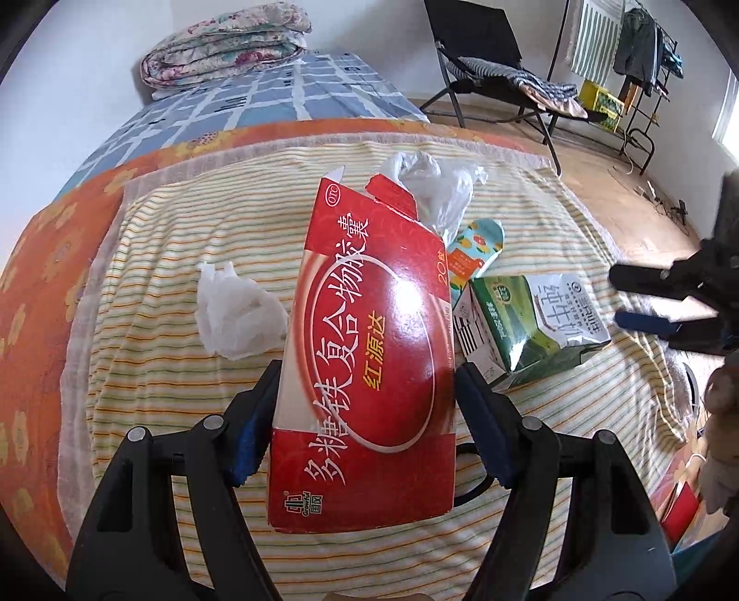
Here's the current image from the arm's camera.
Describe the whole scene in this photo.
A black gripper holds a red box with Chinese writing above a striped cloth, with crumpled white items and a green and white carton nearby. Behind the cloth are a bed with a folded floral quilt, a dark folding chair and a rack with clothes.
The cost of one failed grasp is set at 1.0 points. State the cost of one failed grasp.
One failed grasp costs 1.0 points.
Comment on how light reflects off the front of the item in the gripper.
A bright patch of glare shows on its glossy front.
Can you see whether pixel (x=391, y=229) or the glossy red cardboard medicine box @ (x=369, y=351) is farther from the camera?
Pixel (x=391, y=229)
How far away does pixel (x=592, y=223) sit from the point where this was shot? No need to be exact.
313 mm
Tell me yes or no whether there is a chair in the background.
Yes, there is a dark folding chair in the background.
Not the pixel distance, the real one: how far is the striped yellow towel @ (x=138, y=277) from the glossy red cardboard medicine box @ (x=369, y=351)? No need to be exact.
221 mm
